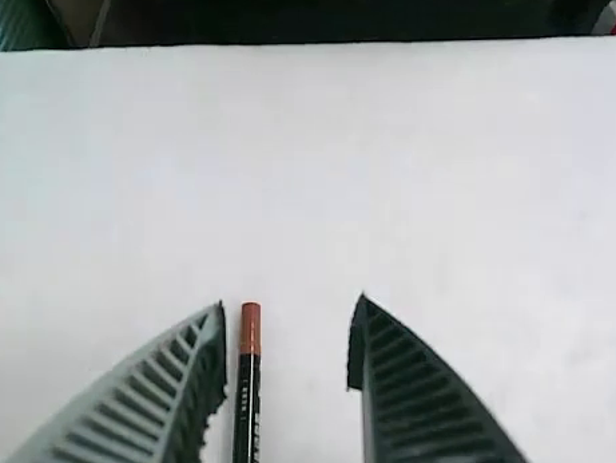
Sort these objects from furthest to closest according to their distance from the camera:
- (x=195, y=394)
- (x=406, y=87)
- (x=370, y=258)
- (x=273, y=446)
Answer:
(x=406, y=87)
(x=370, y=258)
(x=273, y=446)
(x=195, y=394)

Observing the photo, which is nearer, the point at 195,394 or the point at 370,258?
the point at 195,394

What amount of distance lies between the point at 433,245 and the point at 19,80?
0.934ft

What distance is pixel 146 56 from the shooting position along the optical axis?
0.398 metres

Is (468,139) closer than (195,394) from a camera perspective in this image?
No

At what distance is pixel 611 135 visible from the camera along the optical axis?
362 mm

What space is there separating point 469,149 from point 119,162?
0.666 ft

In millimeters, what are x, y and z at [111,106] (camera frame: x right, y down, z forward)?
(-124, -79, 370)

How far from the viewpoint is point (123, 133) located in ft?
1.170

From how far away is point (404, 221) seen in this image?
32.3 cm

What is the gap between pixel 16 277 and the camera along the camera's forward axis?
299 millimetres

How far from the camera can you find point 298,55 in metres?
0.400

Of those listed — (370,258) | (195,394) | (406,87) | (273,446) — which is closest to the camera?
(195,394)

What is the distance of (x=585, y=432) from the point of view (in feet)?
0.863

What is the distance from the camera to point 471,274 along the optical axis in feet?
1.001

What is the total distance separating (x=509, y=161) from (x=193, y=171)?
0.589 feet

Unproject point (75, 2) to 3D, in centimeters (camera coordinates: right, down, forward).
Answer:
(-42.3, -41.8, 105.7)

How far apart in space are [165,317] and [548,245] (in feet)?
0.640

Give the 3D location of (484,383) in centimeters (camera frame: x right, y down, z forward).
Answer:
(7.6, 6.6, 27.4)

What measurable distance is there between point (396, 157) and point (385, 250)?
0.065m

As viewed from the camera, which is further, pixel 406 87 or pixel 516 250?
pixel 406 87

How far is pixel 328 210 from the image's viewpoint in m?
0.326

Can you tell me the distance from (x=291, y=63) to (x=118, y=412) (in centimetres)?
33.6
